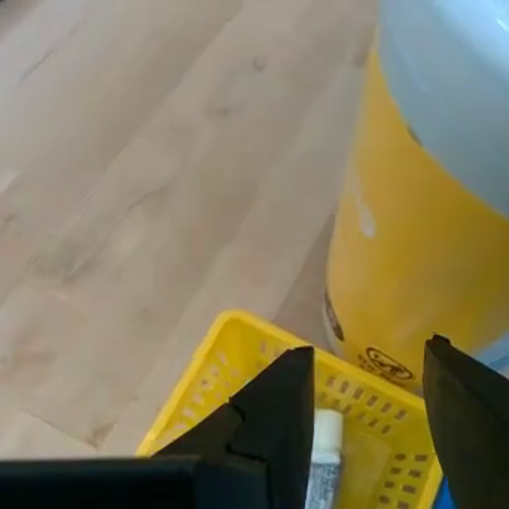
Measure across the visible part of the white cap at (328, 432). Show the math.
Real size ≈ 1.9 cm
Edges: (328, 410), (328, 450)
Size in pixels = 450 - 410 = 40 px
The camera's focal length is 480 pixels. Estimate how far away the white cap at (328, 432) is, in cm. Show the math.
Distance from the camera = focal length * real size / size in pixels = 480 * 1.9 / 40 = 22.8 cm
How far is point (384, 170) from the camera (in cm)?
11.9
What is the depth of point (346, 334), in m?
0.227
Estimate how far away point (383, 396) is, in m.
0.209
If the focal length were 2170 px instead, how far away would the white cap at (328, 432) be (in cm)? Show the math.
Distance from the camera = focal length * real size / size in pixels = 2170 * 1.9 / 40 = 103.1 cm
